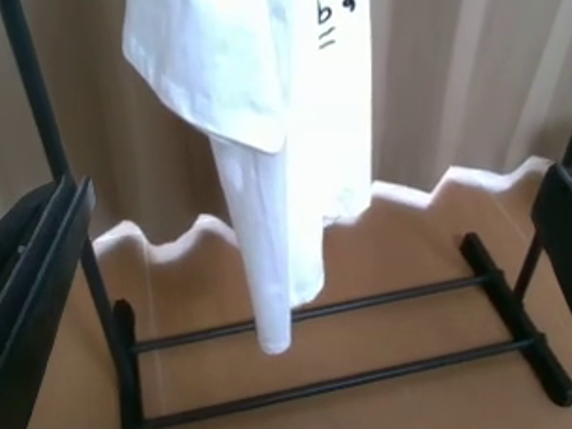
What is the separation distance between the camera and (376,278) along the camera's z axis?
128.6 cm

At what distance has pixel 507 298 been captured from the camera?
1202 millimetres

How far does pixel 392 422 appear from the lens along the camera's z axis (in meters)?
1.06

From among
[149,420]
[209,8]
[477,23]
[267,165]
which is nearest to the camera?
[209,8]

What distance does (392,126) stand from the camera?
1.34 meters

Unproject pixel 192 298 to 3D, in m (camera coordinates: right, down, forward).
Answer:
(-0.193, 0.171, 1.248)

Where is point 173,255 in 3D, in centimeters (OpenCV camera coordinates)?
(-24.3, 8.7, 131.2)

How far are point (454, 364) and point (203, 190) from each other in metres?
0.60

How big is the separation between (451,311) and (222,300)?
0.45 meters

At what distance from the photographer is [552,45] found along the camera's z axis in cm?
124.9

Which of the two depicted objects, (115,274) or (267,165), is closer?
(267,165)

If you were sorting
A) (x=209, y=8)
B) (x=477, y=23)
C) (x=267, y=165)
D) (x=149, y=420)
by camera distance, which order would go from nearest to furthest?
(x=209, y=8) → (x=267, y=165) → (x=149, y=420) → (x=477, y=23)

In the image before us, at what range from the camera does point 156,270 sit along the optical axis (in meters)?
1.30

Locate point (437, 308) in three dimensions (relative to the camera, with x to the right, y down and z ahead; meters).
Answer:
(0.298, 0.185, 1.231)

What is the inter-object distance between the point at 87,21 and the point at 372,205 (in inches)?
29.81

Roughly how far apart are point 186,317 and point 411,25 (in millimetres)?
713

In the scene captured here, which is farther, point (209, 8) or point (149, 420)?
point (149, 420)

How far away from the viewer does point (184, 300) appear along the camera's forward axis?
1.24m

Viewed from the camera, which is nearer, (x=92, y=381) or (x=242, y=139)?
(x=242, y=139)

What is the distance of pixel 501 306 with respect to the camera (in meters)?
1.21

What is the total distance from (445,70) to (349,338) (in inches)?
21.93

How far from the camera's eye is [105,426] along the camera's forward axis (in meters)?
1.05
